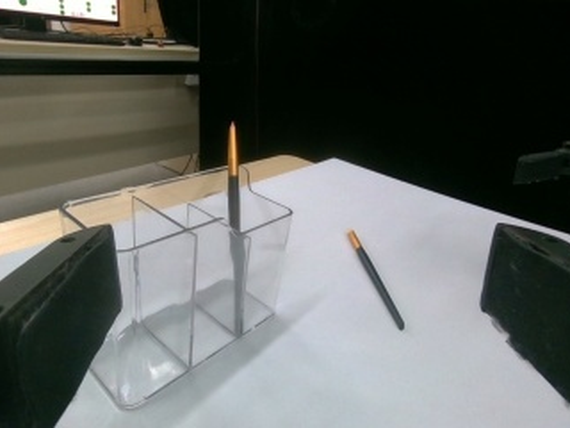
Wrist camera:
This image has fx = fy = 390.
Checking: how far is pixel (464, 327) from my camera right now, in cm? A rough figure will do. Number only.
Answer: 31
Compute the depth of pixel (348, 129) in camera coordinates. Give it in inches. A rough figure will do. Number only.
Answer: 55
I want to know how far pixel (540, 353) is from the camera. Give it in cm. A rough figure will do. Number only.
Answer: 8
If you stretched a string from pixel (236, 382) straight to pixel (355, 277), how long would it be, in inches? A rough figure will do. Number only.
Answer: 6
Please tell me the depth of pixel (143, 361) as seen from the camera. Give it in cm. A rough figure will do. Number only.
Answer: 20
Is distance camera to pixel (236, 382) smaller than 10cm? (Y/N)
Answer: N.
